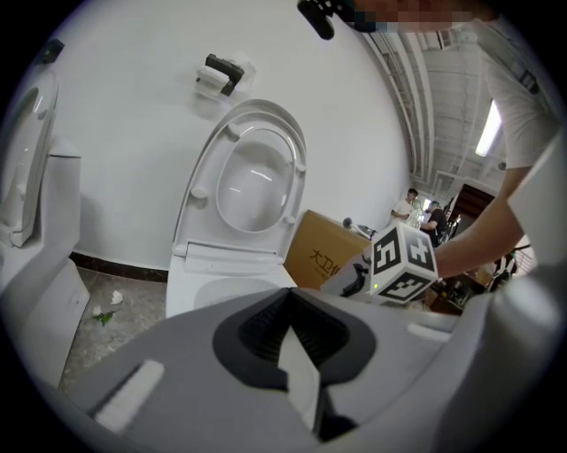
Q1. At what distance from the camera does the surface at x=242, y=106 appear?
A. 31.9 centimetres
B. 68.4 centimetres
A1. A. 31.9 centimetres

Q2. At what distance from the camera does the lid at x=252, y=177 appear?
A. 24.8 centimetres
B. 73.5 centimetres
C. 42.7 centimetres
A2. C. 42.7 centimetres

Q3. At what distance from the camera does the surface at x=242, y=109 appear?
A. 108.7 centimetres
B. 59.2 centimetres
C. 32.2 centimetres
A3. C. 32.2 centimetres

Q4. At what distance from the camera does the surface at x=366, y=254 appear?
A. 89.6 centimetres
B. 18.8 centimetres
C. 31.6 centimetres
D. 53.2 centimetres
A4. B. 18.8 centimetres

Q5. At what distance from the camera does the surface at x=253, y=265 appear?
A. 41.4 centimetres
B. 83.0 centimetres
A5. A. 41.4 centimetres

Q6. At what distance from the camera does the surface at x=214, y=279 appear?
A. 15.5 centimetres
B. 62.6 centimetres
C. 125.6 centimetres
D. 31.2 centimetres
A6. D. 31.2 centimetres

